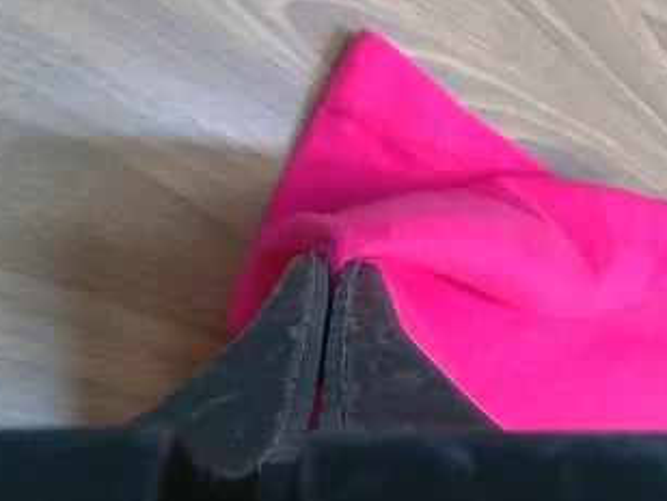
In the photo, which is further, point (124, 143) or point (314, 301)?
point (124, 143)

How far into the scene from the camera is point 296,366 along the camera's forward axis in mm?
97

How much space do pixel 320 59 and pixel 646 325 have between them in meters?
0.180

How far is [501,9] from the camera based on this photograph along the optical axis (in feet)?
0.876

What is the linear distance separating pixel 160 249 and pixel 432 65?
0.330 ft

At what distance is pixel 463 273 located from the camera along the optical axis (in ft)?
0.844

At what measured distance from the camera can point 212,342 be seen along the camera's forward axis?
230 millimetres

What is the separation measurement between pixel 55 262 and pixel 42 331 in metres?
0.017

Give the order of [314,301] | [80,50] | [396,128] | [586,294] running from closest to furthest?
[314,301]
[80,50]
[396,128]
[586,294]

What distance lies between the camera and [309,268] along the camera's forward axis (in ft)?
0.445

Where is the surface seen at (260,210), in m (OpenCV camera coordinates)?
(-0.020, -0.011, 0.230)

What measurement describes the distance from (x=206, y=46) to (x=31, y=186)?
0.179 feet

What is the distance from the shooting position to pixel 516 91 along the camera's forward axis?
278 millimetres

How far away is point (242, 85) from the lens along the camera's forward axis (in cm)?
22.0

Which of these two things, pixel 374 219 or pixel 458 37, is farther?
pixel 458 37

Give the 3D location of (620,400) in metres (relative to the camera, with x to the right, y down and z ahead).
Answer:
(0.113, 0.059, 0.333)

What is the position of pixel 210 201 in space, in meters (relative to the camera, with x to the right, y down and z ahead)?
(-0.032, -0.013, 0.221)

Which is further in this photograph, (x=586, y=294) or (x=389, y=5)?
(x=586, y=294)

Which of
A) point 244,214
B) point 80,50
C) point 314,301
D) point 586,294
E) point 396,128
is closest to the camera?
point 314,301

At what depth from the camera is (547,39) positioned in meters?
0.282

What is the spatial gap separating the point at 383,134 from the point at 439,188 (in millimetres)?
26

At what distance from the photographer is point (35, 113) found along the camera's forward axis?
192mm

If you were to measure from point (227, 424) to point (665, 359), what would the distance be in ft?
1.005
